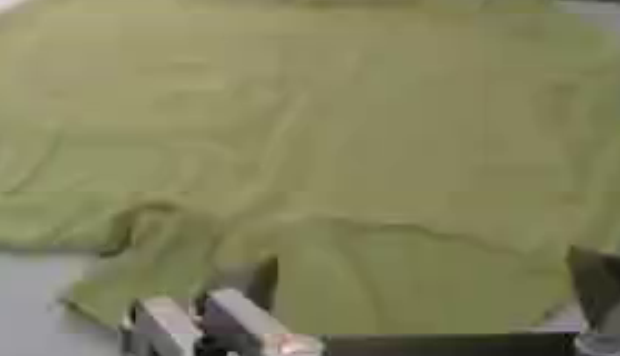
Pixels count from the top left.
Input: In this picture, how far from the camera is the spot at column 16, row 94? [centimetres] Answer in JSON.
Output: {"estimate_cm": 49.9}
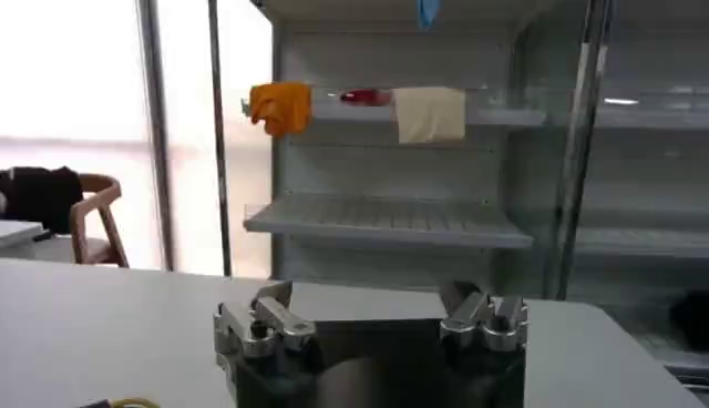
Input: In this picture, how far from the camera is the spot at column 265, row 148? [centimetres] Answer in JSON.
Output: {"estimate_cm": 173.7}
